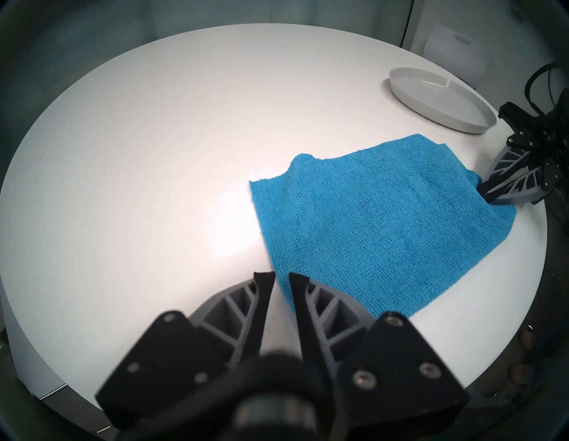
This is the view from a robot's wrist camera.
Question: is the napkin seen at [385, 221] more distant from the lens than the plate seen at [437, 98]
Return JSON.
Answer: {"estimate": false}

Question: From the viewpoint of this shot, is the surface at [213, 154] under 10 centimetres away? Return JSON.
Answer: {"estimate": false}

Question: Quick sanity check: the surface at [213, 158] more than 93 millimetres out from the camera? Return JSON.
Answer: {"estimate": true}

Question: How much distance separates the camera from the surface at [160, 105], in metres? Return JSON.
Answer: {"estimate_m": 0.260}

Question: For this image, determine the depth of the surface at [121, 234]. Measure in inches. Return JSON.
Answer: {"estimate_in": 5.9}

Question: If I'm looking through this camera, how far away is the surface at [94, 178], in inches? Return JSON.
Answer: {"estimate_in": 7.1}

